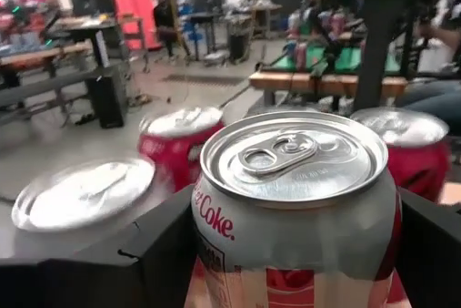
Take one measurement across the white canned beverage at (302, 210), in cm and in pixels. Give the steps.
Physical size ≈ 5.7 cm
Edge pixels: (193, 210), (400, 210)
Size in the image = 400 − 193 = 207 px
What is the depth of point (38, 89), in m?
2.951
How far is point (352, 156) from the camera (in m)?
0.084
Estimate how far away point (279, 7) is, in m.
5.666
